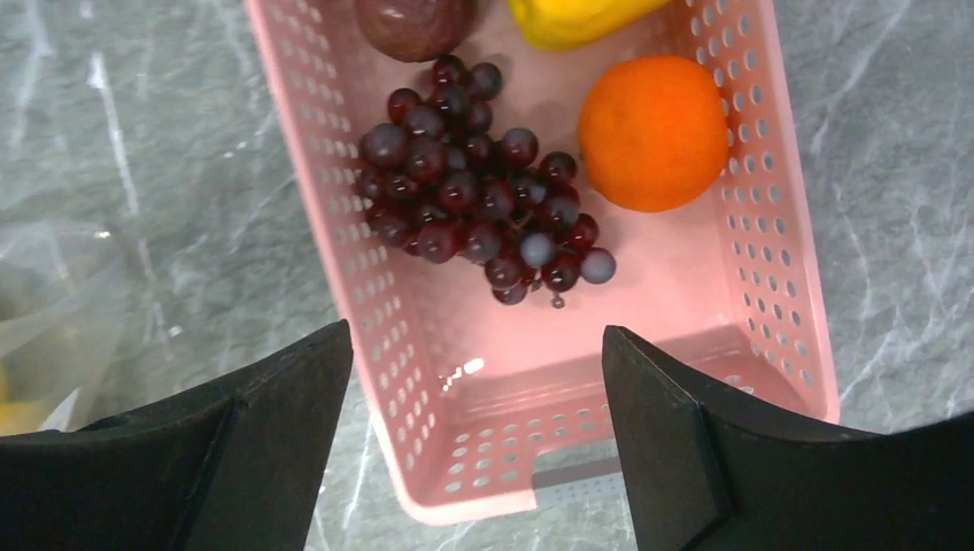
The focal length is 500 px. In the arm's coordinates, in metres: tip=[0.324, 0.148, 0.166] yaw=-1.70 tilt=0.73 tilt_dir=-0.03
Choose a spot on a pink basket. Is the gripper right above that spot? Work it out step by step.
Pink basket: at (481, 370)
Going straight down, the gripper lands at: (503, 281)
Error right in the picture ≈ -0.018 m
Error up in the picture ≈ -0.066 m
Picture right, in the arm's axes = (cos(yaw), sin(yaw)) = (cos(-1.70), sin(-1.70)) = (-0.129, -0.992)
Picture up, in the arm's axes = (-sin(yaw), cos(yaw)) = (0.992, -0.129)
Move = error right × picture right + error up × picture up = -0.018 × (-0.129, -0.992) + (-0.066) × (0.992, -0.129) = (-0.063, 0.026) m
Goal = tip + move = (0.324, 0.148) + (-0.063, 0.026) = (0.261, 0.174) m
Distance to move = √((-0.063)² + 0.026²) = 0.068 m
Lined up (within 0.02 m)? 0.068 ≥ 0.02, so no
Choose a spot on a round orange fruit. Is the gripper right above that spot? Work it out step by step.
Round orange fruit: at (650, 121)
Going straight down, the gripper lands at: (503, 281)
Error right in the picture ≈ 0.067 m
Error up in the picture ≈ 0.075 m
Picture right, in the arm's axes = (cos(yaw), sin(yaw)) = (cos(-1.70), sin(-1.70)) = (-0.129, -0.992)
Picture up, in the arm's axes = (-sin(yaw), cos(yaw)) = (0.992, -0.129)
Move = error right × picture right + error up × picture up = 0.067 × (-0.129, -0.992) + 0.075 × (0.992, -0.129) = (0.066, -0.076) m
Goal = tip + move = (0.324, 0.148) + (0.066, -0.076) = (0.390, 0.072) m
Distance to move = √(0.066² + (-0.076)²) = 0.101 m
Lined up (within 0.02 m)? 0.101 ≥ 0.02, so no
